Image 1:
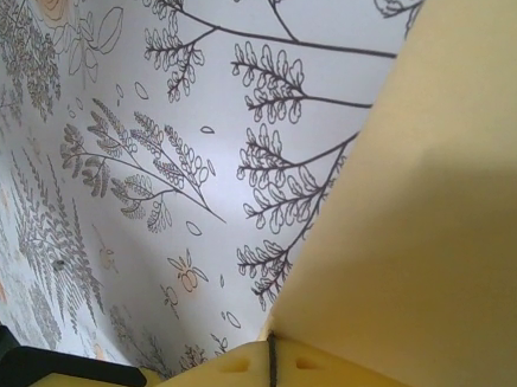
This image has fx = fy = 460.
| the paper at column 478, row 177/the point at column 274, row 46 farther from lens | the point at column 274, row 46 |
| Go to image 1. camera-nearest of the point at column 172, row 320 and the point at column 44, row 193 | the point at column 172, row 320 |
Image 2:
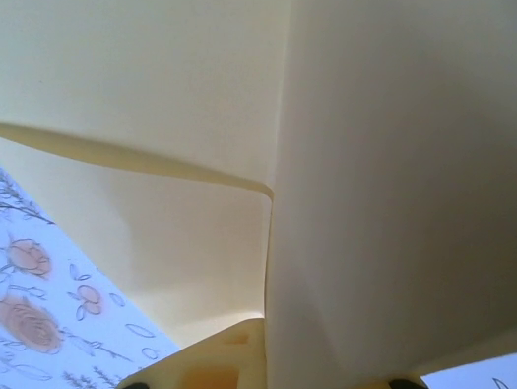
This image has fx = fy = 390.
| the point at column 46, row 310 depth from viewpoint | 0.15 m |
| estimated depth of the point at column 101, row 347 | 0.16 m |
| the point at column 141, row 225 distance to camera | 0.12 m |
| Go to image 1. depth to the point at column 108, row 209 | 0.16 m |
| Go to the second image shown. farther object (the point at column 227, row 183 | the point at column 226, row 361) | the point at column 227, row 183 |
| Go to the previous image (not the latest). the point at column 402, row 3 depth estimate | 0.06 m |
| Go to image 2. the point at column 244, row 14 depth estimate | 0.09 m |
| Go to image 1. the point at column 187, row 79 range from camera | 0.10 m |
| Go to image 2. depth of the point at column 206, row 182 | 0.11 m |
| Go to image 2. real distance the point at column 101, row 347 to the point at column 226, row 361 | 0.11 m |
